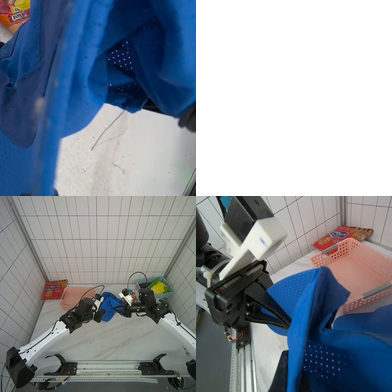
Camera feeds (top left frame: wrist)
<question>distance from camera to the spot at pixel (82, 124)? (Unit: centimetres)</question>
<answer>11.0 cm</answer>
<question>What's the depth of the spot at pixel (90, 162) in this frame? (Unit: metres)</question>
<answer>0.404 m</answer>
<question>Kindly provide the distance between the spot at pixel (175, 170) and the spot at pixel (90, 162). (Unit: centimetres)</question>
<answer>18.6 cm</answer>
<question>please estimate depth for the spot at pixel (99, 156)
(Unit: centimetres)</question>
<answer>41.8 cm</answer>
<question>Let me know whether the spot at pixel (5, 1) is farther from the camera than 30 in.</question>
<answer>No</answer>
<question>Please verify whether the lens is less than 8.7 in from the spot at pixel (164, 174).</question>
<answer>No</answer>
